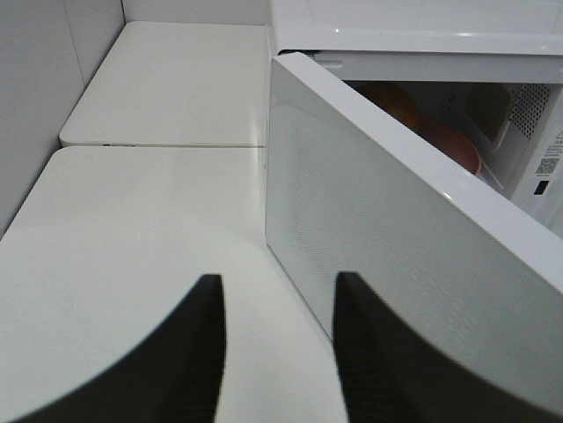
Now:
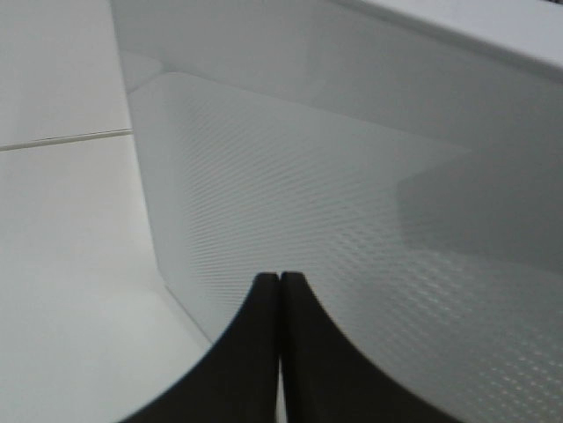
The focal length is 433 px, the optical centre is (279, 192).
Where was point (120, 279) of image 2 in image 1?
[240, 237]
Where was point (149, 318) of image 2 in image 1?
[255, 261]
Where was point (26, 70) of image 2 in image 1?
[186, 91]
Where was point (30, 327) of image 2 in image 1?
[190, 253]
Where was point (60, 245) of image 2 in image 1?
[206, 211]
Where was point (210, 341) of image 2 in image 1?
[289, 281]
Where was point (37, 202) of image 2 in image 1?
[194, 183]
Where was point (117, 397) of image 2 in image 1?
[235, 296]
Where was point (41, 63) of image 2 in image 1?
[196, 86]
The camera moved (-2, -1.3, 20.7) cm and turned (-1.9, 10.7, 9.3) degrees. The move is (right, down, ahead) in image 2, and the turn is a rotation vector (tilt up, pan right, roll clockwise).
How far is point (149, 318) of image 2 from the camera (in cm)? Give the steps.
In image 1: (255, 261)
Lens distortion: small
With the camera's turn undone = (255, 261) rotated by (1.9, -10.7, -9.3) degrees = (183, 258)
Shift in y = 258 - 318 = -60 px
Pixels from centre = 258 - 192 = 66 px
Depth = (focal length * move down - pixels from centre * move ahead) / shift = (433 * (-1.3) - 66 * 20.7) / (-60) = (-562.9 - 1366.2) / (-60) = -1929.1 / (-60) = 32.2 cm
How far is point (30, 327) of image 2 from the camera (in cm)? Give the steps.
In image 1: (190, 253)
Lens distortion: small
With the camera's turn undone = (190, 253) rotated by (1.9, -10.7, -9.3) degrees = (113, 262)
Shift in x = 113 - 30 = 83 px
Pixels from centre = 113 - 279 = -166 px
Depth = (focal length * move right - pixels from centre * move ahead) / shift = (433 * (-2) - (-166) * 20.7) / 83 = (-866 - (-3436.2)) / 83 = 2570.2 / 83 = 31.0 cm
